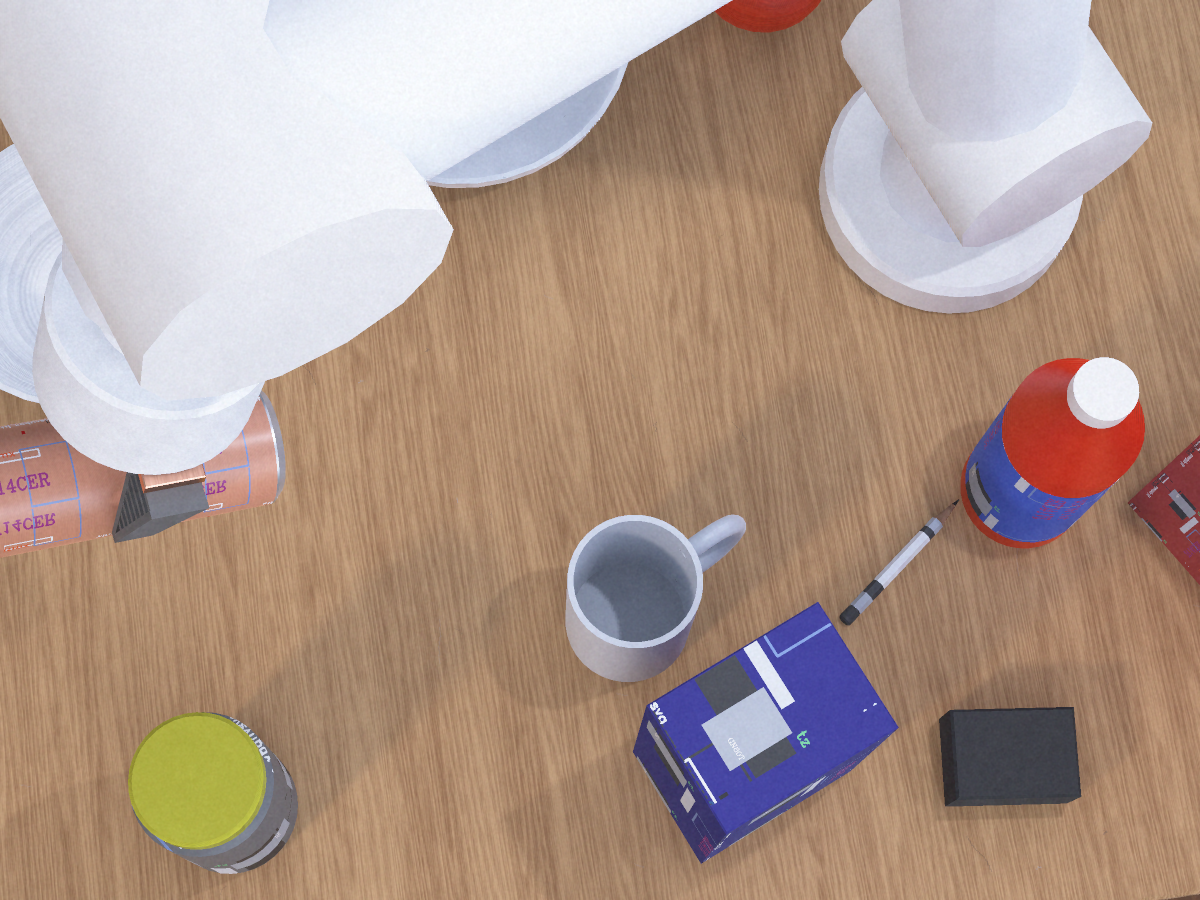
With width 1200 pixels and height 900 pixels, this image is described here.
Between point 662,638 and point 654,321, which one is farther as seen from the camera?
point 654,321

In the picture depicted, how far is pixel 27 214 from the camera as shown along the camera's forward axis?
1194 millimetres

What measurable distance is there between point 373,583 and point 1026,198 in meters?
0.388

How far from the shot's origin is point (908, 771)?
3.746 ft

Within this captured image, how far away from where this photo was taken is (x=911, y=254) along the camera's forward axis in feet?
3.866

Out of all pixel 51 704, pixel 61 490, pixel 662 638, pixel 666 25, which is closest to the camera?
pixel 666 25

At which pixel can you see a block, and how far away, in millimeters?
(1009, 756), 1110 millimeters

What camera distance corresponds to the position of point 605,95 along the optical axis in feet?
3.910

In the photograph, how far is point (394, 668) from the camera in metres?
1.149

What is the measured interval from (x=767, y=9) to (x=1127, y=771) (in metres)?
0.447

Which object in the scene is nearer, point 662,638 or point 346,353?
point 662,638

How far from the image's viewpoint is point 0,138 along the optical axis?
4.004 ft

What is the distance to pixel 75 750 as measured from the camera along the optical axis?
44.65 inches

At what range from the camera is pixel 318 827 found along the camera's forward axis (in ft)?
3.698

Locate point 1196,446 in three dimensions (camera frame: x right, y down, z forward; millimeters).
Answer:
(286, -2, 1061)

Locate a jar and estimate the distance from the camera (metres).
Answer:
(212, 792), 1.002 metres

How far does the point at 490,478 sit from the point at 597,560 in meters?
0.083

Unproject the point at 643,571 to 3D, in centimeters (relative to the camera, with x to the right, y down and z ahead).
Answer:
(2.3, 6.4, 116.2)

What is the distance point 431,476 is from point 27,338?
229 millimetres
